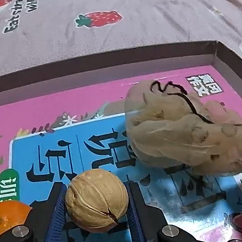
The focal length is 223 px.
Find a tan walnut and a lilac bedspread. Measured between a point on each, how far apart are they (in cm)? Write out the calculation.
Tan walnut: at (96, 200), depth ≈ 10.1 cm
Lilac bedspread: at (65, 3), depth ≈ 36.5 cm
Gap across the image ≈ 27.7 cm
Depth gap = 36.5 - 10.1 = 26.4 cm
Straight-line distance = √(gap across the image² + depth gap²) = √(27.7² + 26.4²) = 38.3 cm
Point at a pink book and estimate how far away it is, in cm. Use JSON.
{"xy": [15, 137], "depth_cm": 18.9}
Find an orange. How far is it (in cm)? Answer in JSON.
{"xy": [4, 219], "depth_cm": 11.2}
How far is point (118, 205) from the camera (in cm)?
10.3
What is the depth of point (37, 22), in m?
0.324
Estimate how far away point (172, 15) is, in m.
0.326
